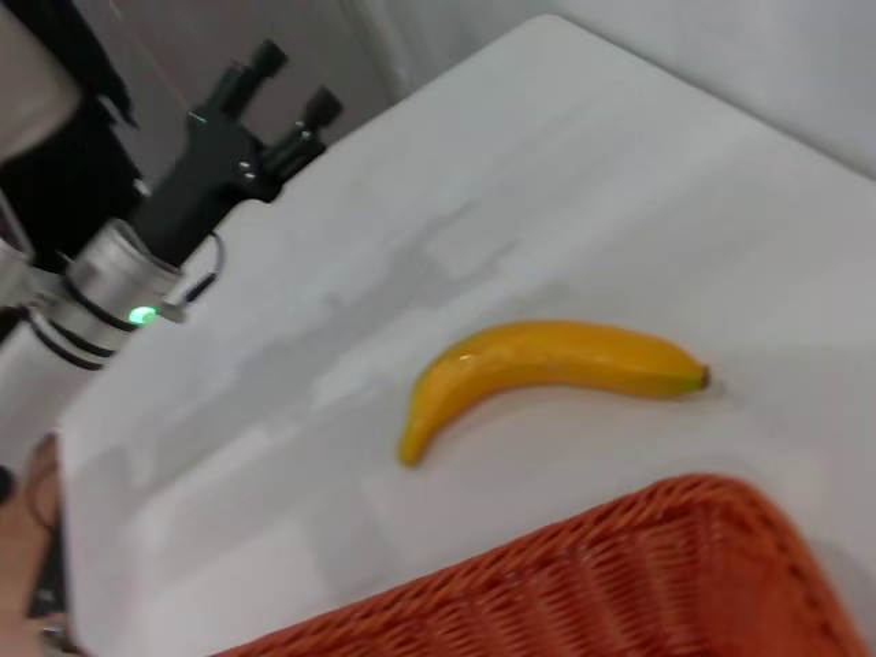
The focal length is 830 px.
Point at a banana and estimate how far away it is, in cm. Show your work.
Location: (548, 363)
Endpoints: (408, 408), (666, 341)
Size in pixels = sqrt((666 - 408)^2 + (408 - 341)^2) = 267 px
Real size ≈ 15.9 cm
Depth = focal length * real size / size in pixels = 830 * 15.9 / 267 = 49.4 cm
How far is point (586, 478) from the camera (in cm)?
46.1
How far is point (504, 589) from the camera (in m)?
0.356
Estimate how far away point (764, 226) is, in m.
0.539
